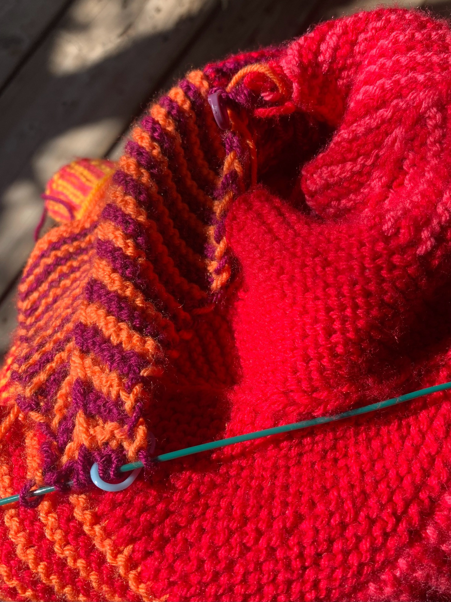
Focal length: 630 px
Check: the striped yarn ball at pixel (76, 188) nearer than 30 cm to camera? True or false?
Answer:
false
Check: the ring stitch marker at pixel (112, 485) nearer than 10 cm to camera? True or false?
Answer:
false
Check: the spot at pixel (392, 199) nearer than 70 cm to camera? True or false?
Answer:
true
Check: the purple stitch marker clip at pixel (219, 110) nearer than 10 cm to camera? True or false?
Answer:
false
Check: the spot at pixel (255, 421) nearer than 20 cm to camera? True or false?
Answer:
false
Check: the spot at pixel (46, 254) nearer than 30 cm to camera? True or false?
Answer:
false
